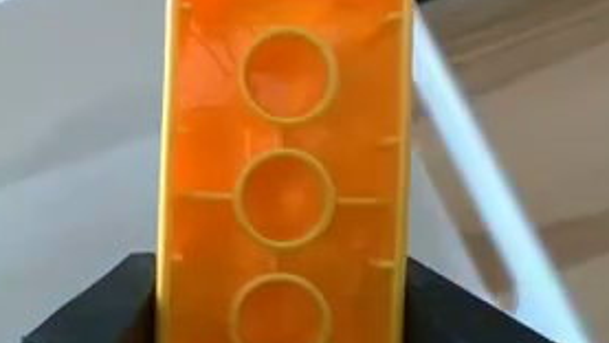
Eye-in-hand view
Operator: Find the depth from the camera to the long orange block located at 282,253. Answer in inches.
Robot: 3.5 inches
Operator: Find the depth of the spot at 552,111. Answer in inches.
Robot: 9.0 inches
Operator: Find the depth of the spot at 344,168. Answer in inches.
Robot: 3.6 inches
